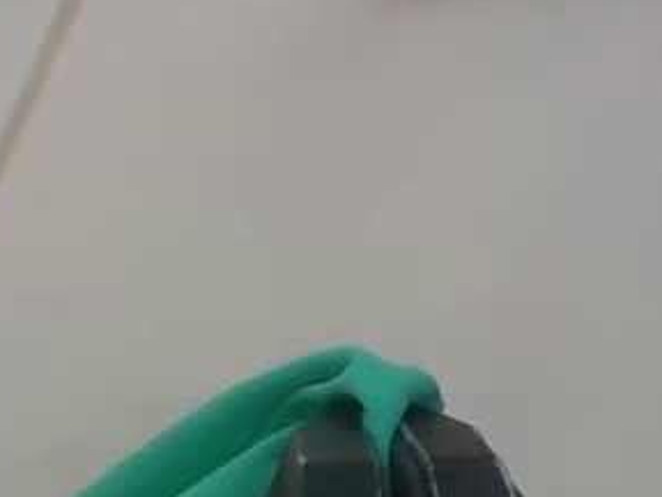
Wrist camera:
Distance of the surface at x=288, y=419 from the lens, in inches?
4.1
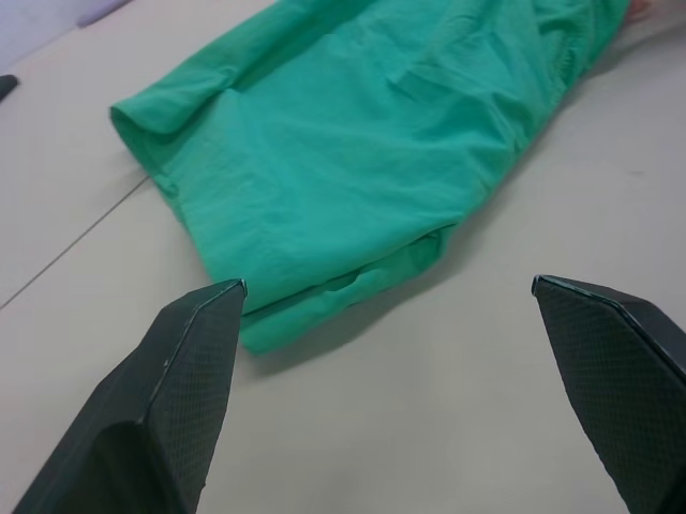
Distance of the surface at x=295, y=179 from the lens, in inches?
8.8
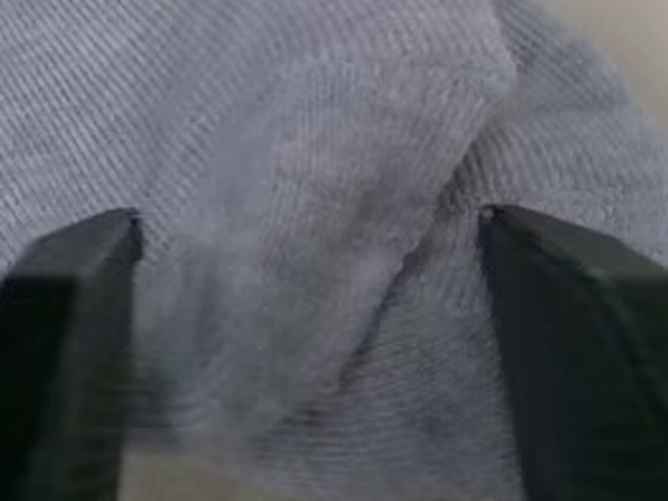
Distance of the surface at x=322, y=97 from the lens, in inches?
3.8
